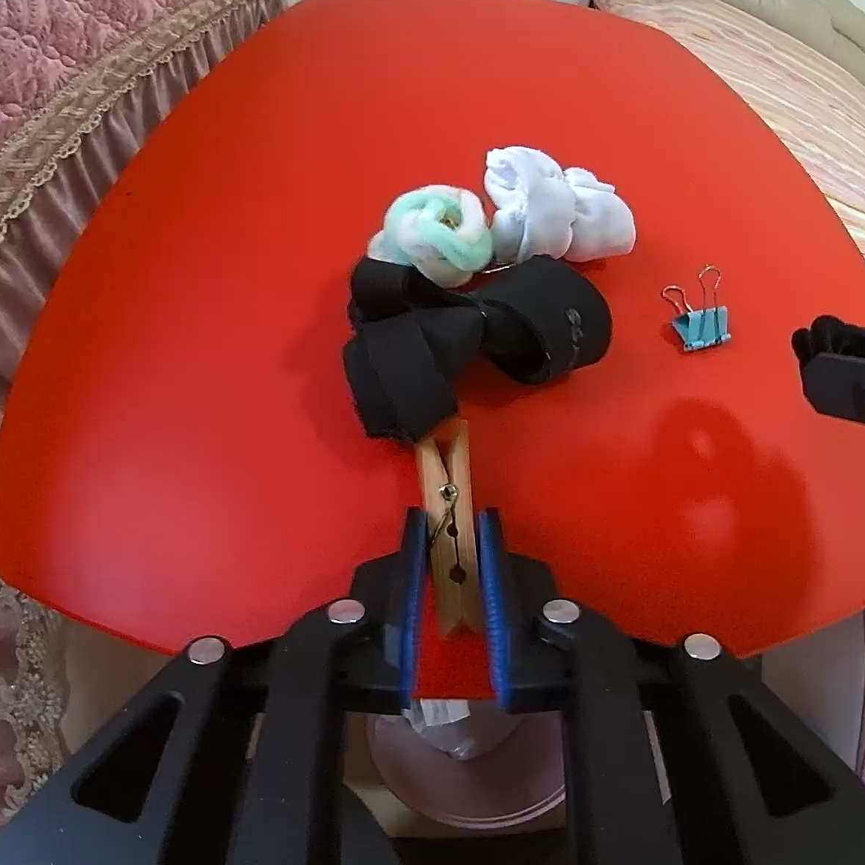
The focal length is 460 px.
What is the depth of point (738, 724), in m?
0.05
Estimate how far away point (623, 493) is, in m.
0.14
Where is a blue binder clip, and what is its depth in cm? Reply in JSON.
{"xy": [699, 327], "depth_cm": 16.2}
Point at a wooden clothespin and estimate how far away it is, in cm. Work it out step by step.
Position in the image: (445, 481)
Endpoints: (442, 452), (457, 629)
Size in the image = √((457 − 442)² + (629 − 452)²) = 178 px
Actual size ≈ 5.0 cm
Distance = focal length × actual size ÷ size in the image = 460 × 5.0 ÷ 178 = 12.9 cm
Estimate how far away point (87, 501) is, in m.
0.12
